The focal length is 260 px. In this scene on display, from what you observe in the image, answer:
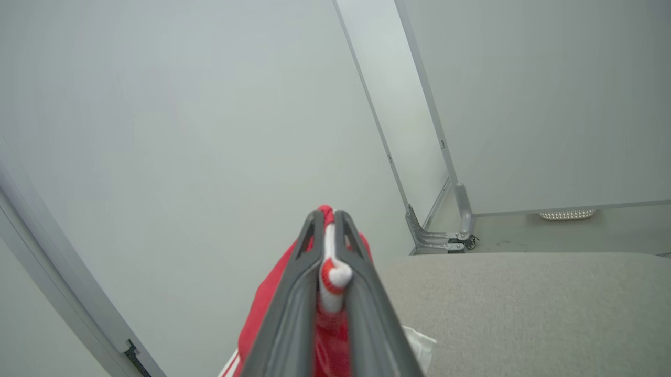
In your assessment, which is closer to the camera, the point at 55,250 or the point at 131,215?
the point at 55,250

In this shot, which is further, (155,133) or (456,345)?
(155,133)

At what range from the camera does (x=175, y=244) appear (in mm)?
526

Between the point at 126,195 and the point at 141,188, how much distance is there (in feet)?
0.09

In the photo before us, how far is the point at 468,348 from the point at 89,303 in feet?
2.01

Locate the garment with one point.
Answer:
(260,314)

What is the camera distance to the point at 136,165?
0.49 m

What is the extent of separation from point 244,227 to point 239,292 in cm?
15.7

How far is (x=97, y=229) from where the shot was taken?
43.7 centimetres

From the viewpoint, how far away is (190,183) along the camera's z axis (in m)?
0.56

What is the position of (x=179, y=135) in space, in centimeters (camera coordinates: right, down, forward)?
(-32.5, -13.4, 52.6)

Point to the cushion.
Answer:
(524, 303)

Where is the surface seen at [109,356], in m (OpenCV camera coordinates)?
(-0.395, 0.276, 0.422)

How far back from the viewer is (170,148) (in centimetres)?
52.0

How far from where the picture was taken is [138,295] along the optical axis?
0.47 metres

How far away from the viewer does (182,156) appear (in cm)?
53.6

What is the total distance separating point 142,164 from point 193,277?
0.835 feet

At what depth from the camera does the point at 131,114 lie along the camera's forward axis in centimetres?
46.9
